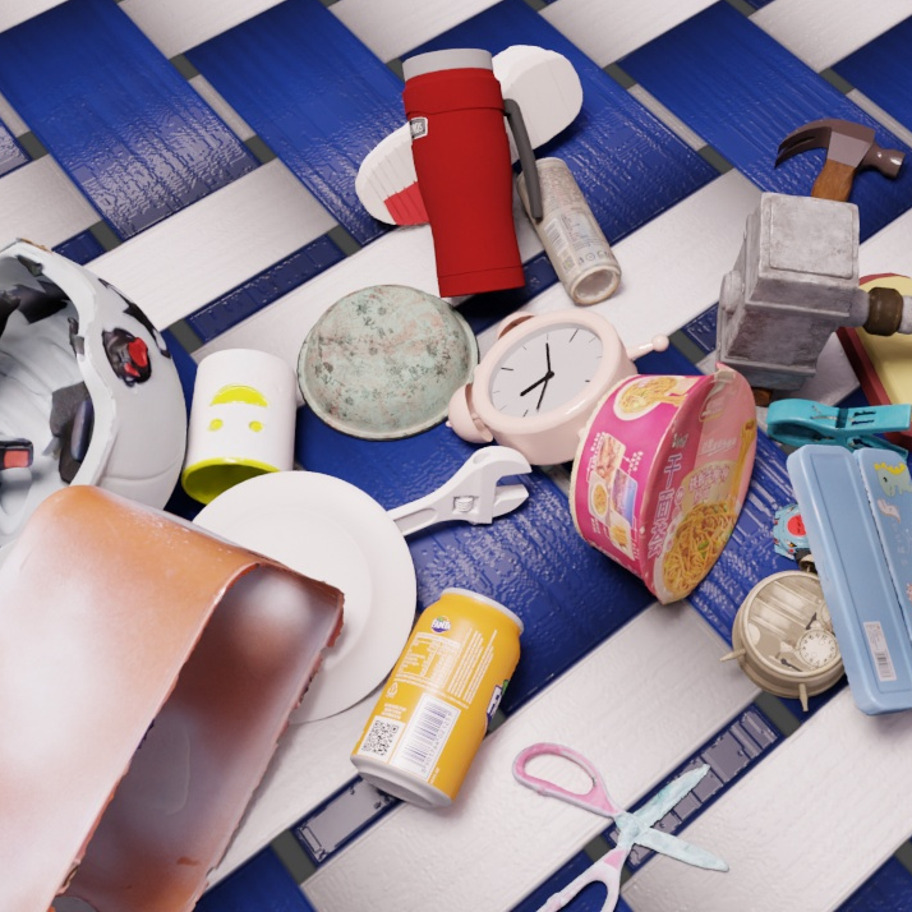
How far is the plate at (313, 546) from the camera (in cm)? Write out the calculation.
Opposite edges: (262, 474), (371, 694)
True span parallel to the image plane ≈ 18.3 cm
Span in the image = √((371 - 262)² + (694 - 474)²) = 246 px
Focal length ≈ 1170 px
Depth = focal length · true span / span in the image = 1170 · 18.3 / 246 = 87.0 cm
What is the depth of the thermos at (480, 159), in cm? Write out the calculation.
Opposite edges: (452, 49), (501, 291)
True span parallel to the image plane ≈ 21.3 cm
Span in the image = √((501 - 452)² + (291 - 49)²) = 247 px
Depth = focal length · true span / span in the image = 1170 · 21.3 / 247 = 100.9 cm
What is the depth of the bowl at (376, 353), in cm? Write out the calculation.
Opposite edges: (297, 362), (477, 362)
True span parallel to the image plane ≈ 15.5 cm
Span in the image = 477 - 297 = 180 px
Depth = focal length · true span / span in the image = 1170 · 15.5 / 180 = 100.8 cm
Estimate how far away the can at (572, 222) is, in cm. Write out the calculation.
Opposite edges: (537, 160), (607, 299)
True span parallel to the image plane ≈ 14.1 cm
Span in the image = √((607 - 537)² + (299 - 160)²) = 156 px
Depth = focal length · true span / span in the image = 1170 · 14.1 / 156 = 105.8 cm
